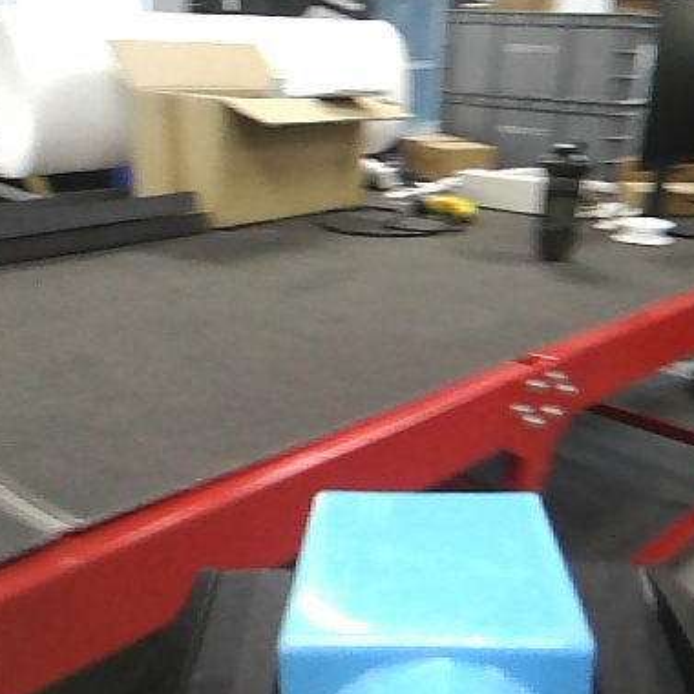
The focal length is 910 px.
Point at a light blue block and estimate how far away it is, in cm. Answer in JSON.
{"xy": [408, 578], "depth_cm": 10.1}
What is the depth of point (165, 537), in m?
0.76
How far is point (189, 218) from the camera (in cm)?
173.5
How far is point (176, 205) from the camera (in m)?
1.71
